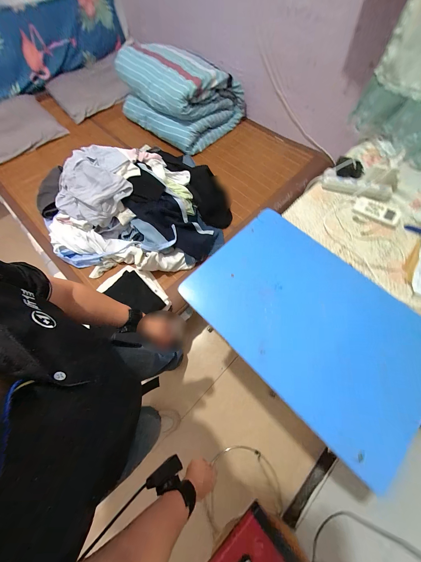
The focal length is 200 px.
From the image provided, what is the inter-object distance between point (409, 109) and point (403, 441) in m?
0.897

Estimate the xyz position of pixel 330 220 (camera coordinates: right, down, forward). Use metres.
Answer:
(0.390, -0.196, 0.644)

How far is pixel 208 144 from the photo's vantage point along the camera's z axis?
129.9 cm

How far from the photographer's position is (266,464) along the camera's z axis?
3.203 ft

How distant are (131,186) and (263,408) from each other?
1260mm

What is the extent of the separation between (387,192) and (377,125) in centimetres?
32.7

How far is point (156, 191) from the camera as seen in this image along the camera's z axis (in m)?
0.864

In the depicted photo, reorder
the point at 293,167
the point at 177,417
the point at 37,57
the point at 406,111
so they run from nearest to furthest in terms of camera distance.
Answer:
the point at 406,111
the point at 177,417
the point at 293,167
the point at 37,57

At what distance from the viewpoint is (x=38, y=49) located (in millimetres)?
1367

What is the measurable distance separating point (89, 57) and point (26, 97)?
22.56 inches

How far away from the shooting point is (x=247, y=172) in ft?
4.126

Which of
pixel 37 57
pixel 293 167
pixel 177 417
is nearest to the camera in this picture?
pixel 177 417

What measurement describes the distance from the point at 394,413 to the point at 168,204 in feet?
3.214

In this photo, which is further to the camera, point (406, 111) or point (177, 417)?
point (177, 417)

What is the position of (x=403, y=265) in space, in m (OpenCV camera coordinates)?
(0.558, -0.045, 0.575)

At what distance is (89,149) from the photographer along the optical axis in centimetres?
86.1

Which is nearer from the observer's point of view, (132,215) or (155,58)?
(132,215)

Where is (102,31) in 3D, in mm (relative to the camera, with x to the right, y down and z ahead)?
(-787, -1826, 1454)

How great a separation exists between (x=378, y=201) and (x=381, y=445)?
2.194 ft

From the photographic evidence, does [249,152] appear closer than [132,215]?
No

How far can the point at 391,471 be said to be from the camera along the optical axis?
0.388m

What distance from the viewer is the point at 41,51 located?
4.565ft

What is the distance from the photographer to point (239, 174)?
4.176 feet
